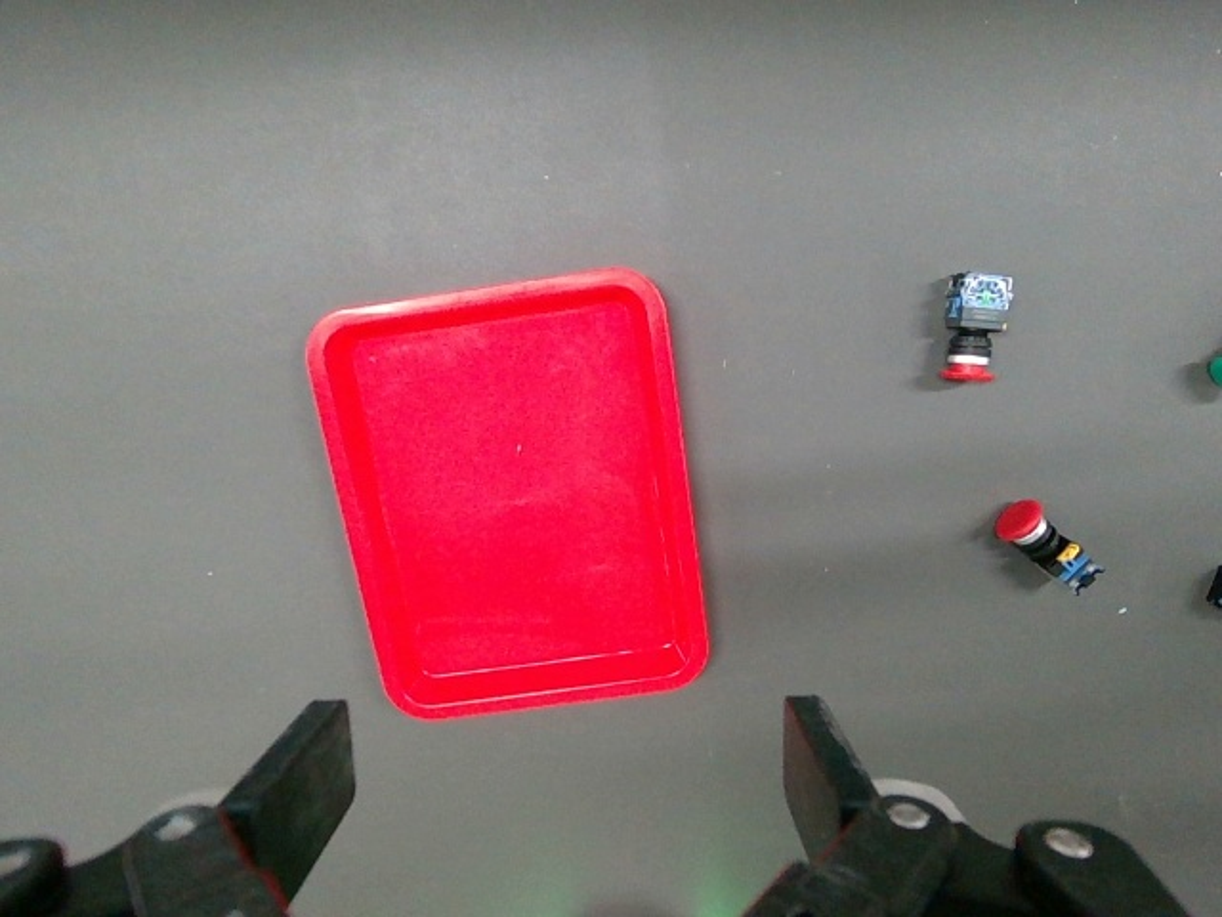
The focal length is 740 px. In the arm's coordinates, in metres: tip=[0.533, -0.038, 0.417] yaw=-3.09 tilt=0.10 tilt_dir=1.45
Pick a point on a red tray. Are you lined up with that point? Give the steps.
Red tray: pixel (503, 434)
Where the gripper would land: (613, 444)
Offset right in the image ≈ -0.086 m
Offset up in the image ≈ 0.009 m
Image right, in the arm's axes = (cos(yaw), sin(yaw)) = (cos(-3.09), sin(-3.09)) = (-0.999, -0.052)
Image up, in the arm's axes = (-sin(yaw), cos(yaw)) = (0.052, -0.999)
Move = offset right · image right + offset up · image up = -0.086 · (-0.999, -0.052) + 0.009 · (0.052, -0.999) = (0.086, -0.005) m
Target = tip + move = (0.533, -0.038) + (0.086, -0.005) = (0.619, -0.043) m
Length of the move = √(0.086² + (-0.005)²) = 0.086 m
Lined up (within 0.02 m)? 0.086 ≥ 0.02, so no
